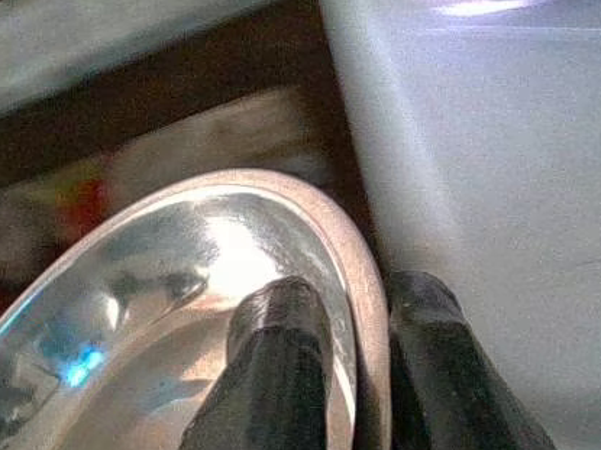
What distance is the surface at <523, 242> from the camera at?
The depth is 14.4 cm.

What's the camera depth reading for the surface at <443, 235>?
Approximately 16.0 cm.

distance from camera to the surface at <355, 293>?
9.2 cm, roughly.

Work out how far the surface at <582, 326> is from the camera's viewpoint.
12.1 cm or so.

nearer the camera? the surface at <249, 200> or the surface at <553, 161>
Should be the surface at <249, 200>.

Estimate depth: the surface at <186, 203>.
The depth is 15.8 cm.

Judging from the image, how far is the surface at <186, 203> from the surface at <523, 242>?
My estimate is 8.7 cm.

